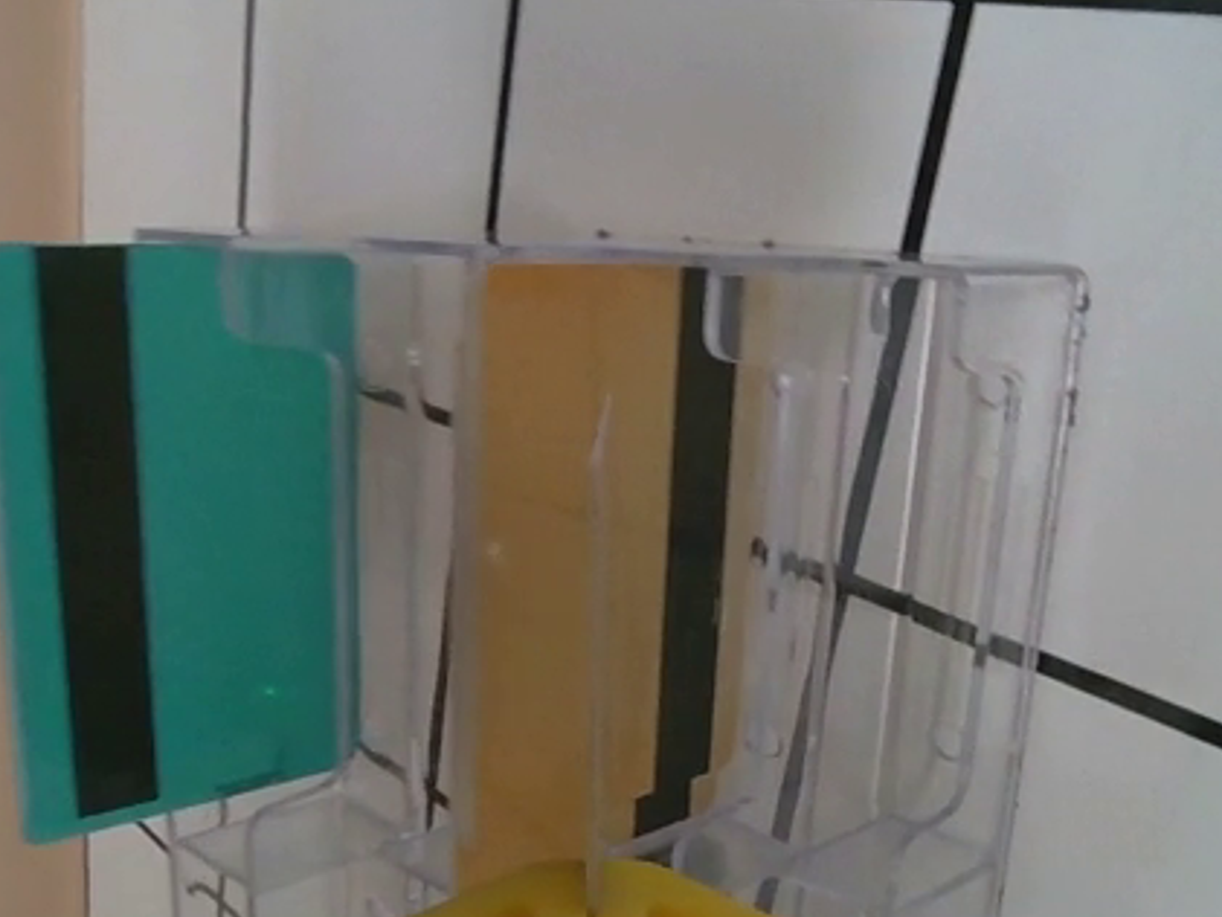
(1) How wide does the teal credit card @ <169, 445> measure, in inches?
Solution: 2.0in, roughly.
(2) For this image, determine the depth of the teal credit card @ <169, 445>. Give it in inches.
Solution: Estimated at 6.7in.
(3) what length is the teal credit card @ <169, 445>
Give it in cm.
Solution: I'd put the teal credit card @ <169, 445> at 8.7cm.
